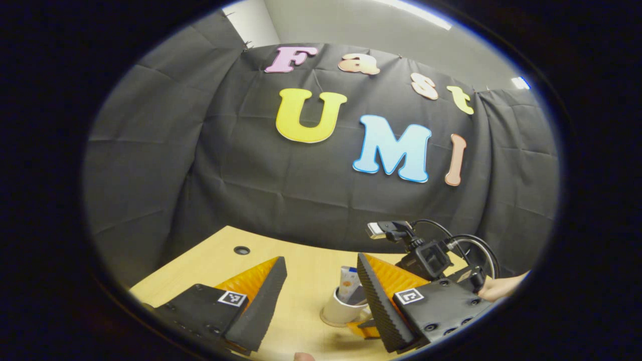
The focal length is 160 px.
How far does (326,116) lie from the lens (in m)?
0.780

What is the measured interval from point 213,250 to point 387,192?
2.742 feet

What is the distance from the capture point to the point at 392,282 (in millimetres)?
85

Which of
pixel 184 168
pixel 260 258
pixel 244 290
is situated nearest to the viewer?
pixel 244 290

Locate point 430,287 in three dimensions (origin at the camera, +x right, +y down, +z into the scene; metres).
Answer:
(0.066, 0.070, 0.060)

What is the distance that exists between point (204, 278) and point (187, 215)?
851 mm

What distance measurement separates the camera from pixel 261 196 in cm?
81.1

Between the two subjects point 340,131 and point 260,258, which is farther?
point 340,131

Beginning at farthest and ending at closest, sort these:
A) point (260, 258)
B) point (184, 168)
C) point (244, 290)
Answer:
point (184, 168), point (260, 258), point (244, 290)

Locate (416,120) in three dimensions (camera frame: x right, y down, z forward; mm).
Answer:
(557, -435, 747)

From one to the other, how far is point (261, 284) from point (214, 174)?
0.954 m

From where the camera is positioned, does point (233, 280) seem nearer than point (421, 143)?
Yes

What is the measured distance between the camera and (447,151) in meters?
0.738

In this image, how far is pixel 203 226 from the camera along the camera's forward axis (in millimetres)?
837

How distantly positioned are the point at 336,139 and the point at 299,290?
0.748 metres

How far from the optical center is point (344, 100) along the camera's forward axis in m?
0.769

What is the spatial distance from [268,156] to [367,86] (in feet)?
2.438

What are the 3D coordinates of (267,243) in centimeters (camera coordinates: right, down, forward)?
(-23.0, 28.7, 62.3)

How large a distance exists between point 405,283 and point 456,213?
1.066m

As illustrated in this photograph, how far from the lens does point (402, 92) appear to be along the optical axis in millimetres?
742

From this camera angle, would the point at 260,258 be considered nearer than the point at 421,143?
Yes

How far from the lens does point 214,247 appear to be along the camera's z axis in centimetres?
45.8

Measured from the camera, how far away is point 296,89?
30.57 inches
